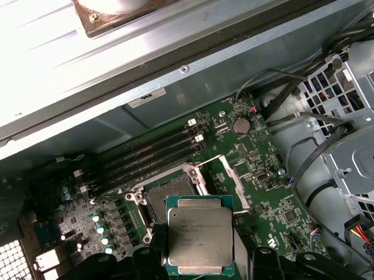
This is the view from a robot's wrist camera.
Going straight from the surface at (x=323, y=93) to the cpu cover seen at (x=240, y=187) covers 14cm.
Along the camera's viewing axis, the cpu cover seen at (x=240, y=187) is 28cm out.
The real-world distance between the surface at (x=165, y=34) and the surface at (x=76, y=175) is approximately 22cm.
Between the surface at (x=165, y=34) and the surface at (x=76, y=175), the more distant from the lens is the surface at (x=165, y=34).
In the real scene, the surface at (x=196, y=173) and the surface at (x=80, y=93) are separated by 17cm, point to point.
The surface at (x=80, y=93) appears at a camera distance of 14cm.
